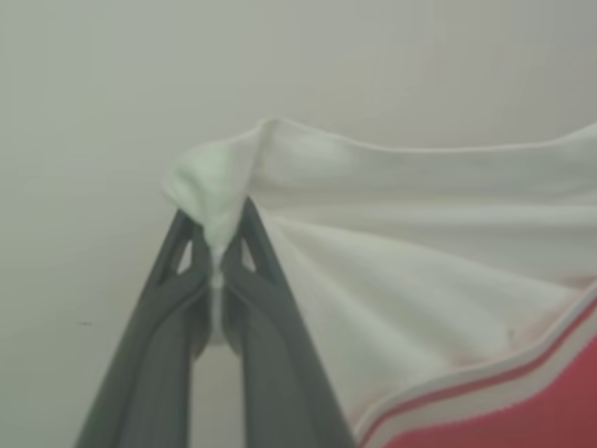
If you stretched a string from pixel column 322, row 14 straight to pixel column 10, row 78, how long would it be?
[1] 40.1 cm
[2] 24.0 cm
2
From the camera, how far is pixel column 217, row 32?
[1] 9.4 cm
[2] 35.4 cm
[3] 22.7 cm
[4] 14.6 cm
2
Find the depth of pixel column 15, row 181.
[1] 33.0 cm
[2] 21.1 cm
1
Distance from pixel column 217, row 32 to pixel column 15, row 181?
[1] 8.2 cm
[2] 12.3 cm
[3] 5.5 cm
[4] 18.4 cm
4
